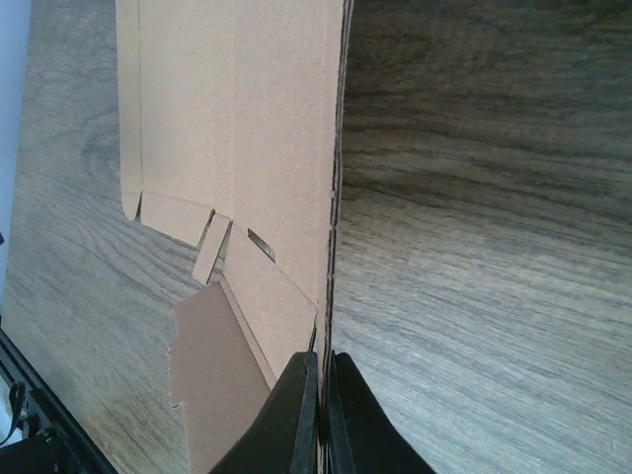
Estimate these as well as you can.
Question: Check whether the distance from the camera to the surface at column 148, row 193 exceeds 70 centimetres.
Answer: Nope

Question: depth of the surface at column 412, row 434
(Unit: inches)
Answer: The depth is 7 inches.

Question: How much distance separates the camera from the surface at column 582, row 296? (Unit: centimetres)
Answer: Its depth is about 15 centimetres.

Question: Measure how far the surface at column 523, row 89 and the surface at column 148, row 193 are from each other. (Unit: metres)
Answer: Just about 0.29 metres.

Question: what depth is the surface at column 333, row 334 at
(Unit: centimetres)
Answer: The camera is 21 centimetres from the surface at column 333, row 334.

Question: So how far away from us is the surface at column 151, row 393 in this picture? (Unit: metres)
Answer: Its depth is about 0.32 metres.

